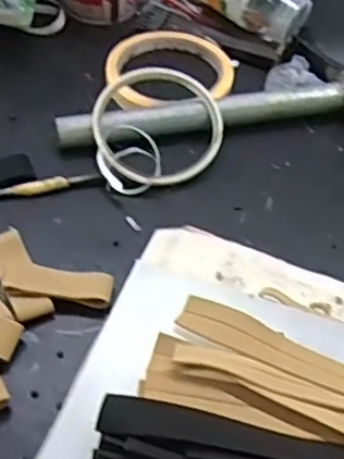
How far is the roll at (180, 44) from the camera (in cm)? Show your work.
Edge pixels: (104, 75), (231, 59)
Physical span ≈ 9.6 cm
Span in pixels = √((231 − 104)² + (75 − 59)²) = 128 px
Focal length ≈ 700 px
Depth = focal length × physical span ÷ span in pixels = 700 × 9.6 ÷ 128 = 52.5 cm
